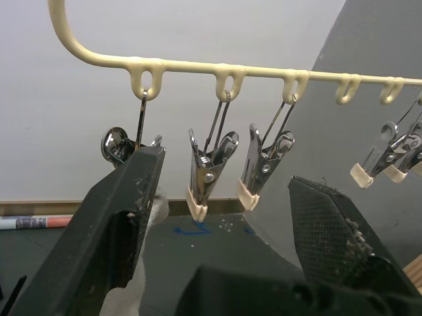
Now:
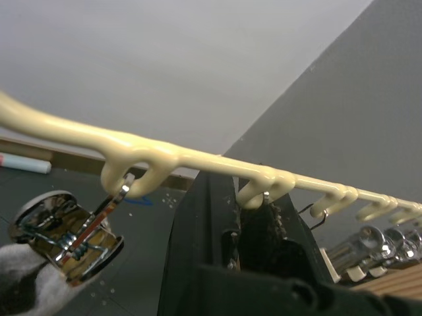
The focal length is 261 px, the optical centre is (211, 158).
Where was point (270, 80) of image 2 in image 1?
hidden
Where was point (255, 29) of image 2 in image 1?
[258, 37]
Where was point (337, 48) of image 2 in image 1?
[345, 25]
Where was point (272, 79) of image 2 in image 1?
hidden
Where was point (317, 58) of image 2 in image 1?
[329, 43]
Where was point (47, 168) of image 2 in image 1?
hidden
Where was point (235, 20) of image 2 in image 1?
[238, 36]
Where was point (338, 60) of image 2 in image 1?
[350, 36]
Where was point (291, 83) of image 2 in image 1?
hidden
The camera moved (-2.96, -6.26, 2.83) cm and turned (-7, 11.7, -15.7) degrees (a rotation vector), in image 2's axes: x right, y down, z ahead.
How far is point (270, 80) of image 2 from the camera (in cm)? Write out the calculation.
Match in image 1: hidden, so can't triangulate
Depth by eye ≈ 89.6 cm
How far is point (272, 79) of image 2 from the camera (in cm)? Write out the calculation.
Match in image 1: hidden, so can't triangulate
Depth by eye ≈ 89.7 cm
